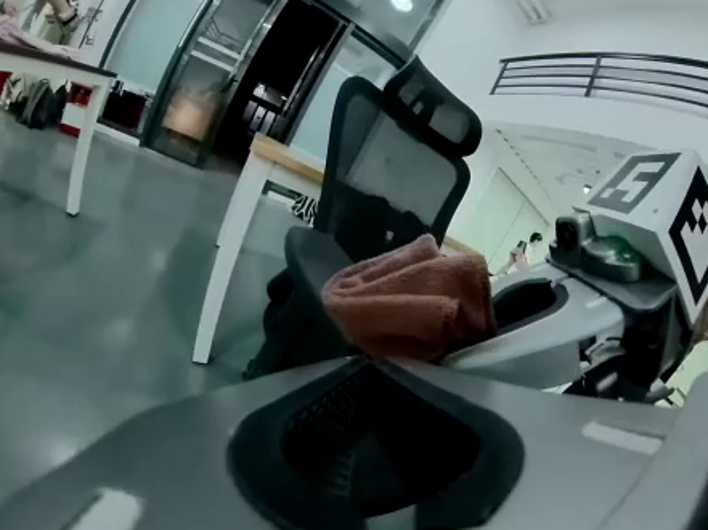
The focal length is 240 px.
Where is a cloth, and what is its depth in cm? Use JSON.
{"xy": [410, 302], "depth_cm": 11.0}
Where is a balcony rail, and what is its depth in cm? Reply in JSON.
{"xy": [538, 74], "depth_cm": 257.4}
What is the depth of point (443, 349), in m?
0.11
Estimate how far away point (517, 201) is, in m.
4.53
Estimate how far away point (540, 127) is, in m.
2.38
